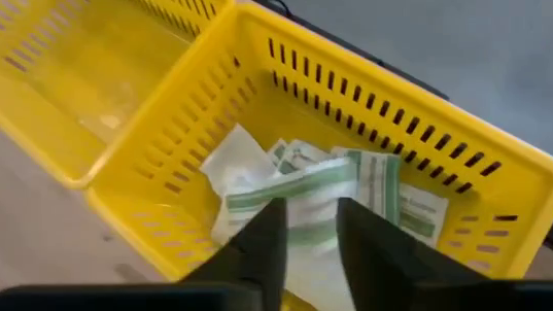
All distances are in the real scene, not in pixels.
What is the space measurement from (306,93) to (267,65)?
0.03 m

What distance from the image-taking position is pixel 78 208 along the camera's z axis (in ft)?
0.66

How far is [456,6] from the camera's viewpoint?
21.5cm

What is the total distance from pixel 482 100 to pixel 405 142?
0.251 ft

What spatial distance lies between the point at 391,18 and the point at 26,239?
0.27 m

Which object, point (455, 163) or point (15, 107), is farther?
point (15, 107)

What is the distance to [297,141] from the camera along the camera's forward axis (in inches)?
7.04

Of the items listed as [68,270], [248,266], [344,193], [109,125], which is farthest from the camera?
[109,125]

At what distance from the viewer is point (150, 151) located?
154 mm

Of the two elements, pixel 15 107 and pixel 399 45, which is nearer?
pixel 15 107

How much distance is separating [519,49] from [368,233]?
196 millimetres

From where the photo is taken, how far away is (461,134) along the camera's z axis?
127 millimetres

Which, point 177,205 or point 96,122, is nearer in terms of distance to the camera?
point 177,205

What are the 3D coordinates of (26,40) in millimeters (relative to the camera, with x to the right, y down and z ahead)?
(-164, -75, 220)

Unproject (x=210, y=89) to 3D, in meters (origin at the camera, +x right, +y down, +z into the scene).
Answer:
(-0.032, -0.033, 0.165)

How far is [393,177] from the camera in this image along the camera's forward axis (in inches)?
6.61

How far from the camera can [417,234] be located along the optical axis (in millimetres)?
159

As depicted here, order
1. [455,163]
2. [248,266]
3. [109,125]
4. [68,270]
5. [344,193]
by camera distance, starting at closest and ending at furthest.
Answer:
1. [248,266]
2. [455,163]
3. [344,193]
4. [68,270]
5. [109,125]

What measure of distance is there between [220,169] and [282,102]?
52mm

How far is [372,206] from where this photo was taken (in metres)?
0.16

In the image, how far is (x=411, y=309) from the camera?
0.186 ft

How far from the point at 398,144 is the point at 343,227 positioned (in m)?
0.08

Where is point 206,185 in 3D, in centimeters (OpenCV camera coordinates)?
(-3.9, 1.7, 18.9)
